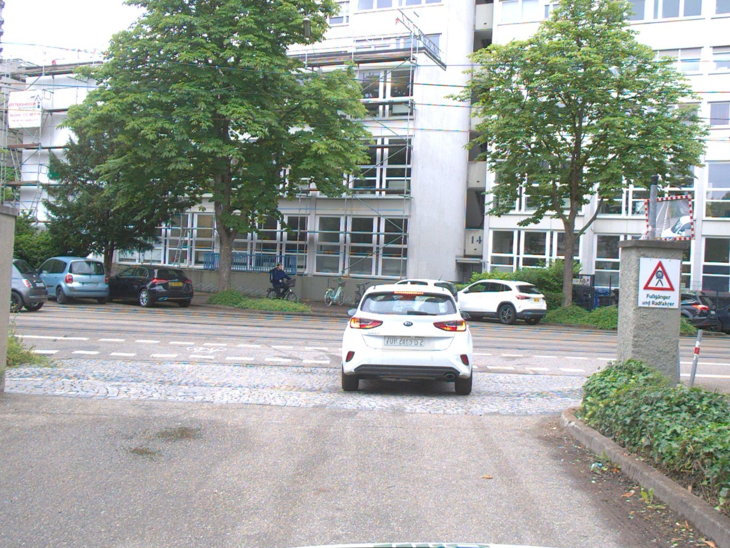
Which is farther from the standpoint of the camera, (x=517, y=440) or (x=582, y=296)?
(x=582, y=296)

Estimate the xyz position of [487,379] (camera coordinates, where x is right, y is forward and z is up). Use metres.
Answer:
(2.07, 12.43, -1.71)

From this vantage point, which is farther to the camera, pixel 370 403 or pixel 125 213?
pixel 125 213

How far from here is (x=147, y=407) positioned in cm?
788

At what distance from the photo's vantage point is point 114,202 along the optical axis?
31211 millimetres

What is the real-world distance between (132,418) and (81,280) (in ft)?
66.9

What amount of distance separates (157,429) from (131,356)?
7251mm

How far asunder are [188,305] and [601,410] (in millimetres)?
22210

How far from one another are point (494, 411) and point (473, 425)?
3.94 feet

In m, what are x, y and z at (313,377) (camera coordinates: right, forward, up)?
(-0.82, 11.83, -1.58)

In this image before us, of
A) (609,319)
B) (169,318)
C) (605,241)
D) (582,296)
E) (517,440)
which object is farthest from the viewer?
(605,241)

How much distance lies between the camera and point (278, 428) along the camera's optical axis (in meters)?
7.20

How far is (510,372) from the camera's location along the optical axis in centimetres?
1344

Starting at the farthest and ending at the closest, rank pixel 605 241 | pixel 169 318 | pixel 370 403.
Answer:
pixel 605 241 → pixel 169 318 → pixel 370 403

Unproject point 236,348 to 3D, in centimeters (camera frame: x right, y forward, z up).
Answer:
(-261, 1513, -145)

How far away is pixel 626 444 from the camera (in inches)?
244

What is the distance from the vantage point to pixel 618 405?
6436 mm

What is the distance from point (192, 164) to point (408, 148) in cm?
1075

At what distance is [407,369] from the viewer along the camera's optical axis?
9.56 meters

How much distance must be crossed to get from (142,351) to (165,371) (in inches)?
118

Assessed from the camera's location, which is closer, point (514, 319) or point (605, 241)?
point (514, 319)

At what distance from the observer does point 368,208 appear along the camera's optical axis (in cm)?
3644

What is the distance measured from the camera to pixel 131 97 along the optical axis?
81.4 ft
